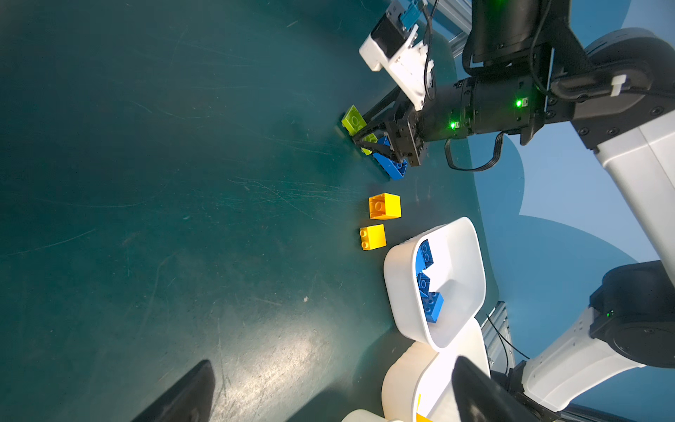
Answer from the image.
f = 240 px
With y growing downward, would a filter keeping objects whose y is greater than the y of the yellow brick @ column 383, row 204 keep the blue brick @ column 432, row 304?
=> Yes.
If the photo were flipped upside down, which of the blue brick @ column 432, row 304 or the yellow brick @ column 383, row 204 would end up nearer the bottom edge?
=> The yellow brick.
